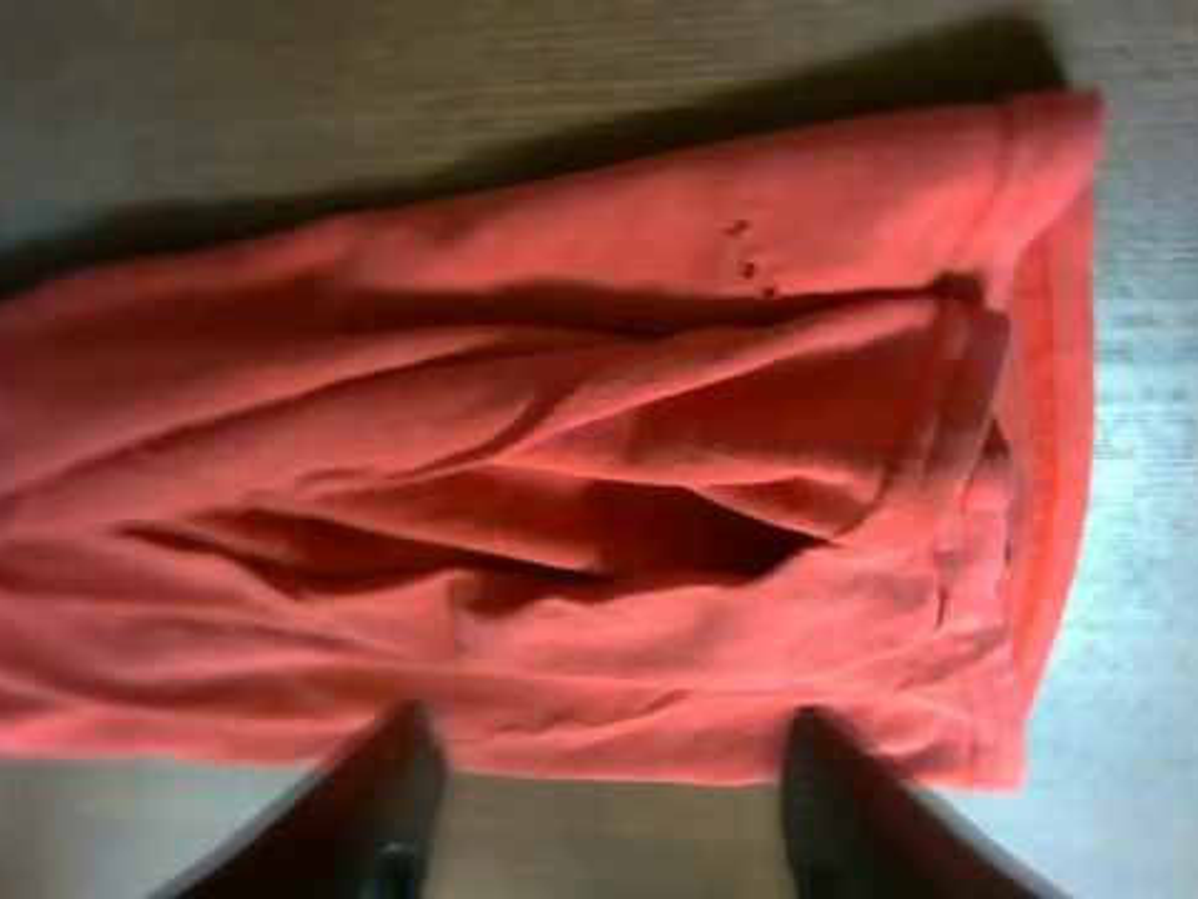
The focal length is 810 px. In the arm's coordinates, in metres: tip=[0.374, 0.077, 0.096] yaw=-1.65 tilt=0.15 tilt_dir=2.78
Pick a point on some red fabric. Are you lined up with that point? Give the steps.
Red fabric: pixel (590, 458)
Going straight down, the gripper lands at: (626, 406)
Error right in the image ≈ -0.007 m
Error up in the image ≈ -0.014 m
Image right, in the arm's axes = (cos(yaw), sin(yaw)) = (cos(-1.65), sin(-1.65)) = (-0.079, -0.997)
Image up, in the arm's axes = (-sin(yaw), cos(yaw)) = (0.997, -0.079)
Move = error right · image right + error up · image up = -0.007 · (-0.079, -0.997) + (-0.014) · (0.997, -0.079) = (-0.013, 0.008) m
Goal = tip + move = (0.374, 0.077) + (-0.013, 0.008) = (0.361, 0.085) m
Length of the move = √((-0.013)² + 0.008²) = 0.015 m
Lined up (within 0.02 m)? 0.015 < 0.02, so yes
